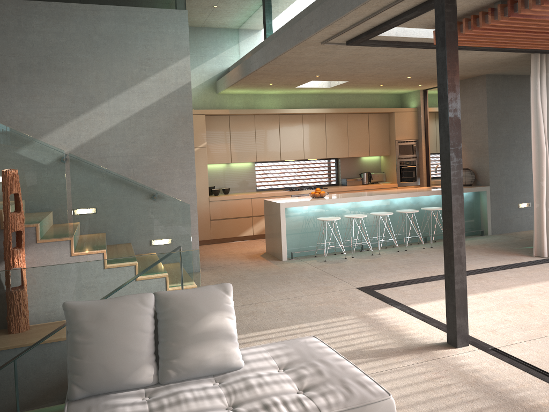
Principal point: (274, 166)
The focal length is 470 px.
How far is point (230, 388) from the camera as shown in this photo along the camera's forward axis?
2.54 metres

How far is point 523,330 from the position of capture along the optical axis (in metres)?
4.23

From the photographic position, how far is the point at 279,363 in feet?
9.34

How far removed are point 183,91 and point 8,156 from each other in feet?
8.48

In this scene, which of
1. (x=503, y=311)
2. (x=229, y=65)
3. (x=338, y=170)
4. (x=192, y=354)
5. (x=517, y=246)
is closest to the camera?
(x=192, y=354)

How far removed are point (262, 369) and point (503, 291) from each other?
3.76 m

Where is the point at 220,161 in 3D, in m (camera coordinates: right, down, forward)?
(-1.07, -0.09, 9.32)

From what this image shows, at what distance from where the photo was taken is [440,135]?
391 cm

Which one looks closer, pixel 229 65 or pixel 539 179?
pixel 539 179

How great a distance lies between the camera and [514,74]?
8882mm

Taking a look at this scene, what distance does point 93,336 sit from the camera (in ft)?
8.29

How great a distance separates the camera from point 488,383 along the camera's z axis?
327cm

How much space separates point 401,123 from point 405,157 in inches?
30.1

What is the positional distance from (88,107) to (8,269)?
2.50m

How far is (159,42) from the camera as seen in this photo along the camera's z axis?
22.0 ft

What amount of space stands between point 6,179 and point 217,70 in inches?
222

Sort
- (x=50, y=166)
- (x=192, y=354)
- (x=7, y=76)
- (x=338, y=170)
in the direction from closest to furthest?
(x=192, y=354) < (x=50, y=166) < (x=7, y=76) < (x=338, y=170)

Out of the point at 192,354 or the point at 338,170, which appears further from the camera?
the point at 338,170

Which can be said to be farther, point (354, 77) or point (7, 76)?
point (354, 77)

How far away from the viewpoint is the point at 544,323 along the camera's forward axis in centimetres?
437

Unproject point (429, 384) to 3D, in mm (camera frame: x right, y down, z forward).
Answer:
(1077, 1513, 3287)

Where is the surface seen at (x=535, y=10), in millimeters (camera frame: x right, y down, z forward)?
(2267, -1346, 4110)

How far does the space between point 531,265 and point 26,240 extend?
6.29m
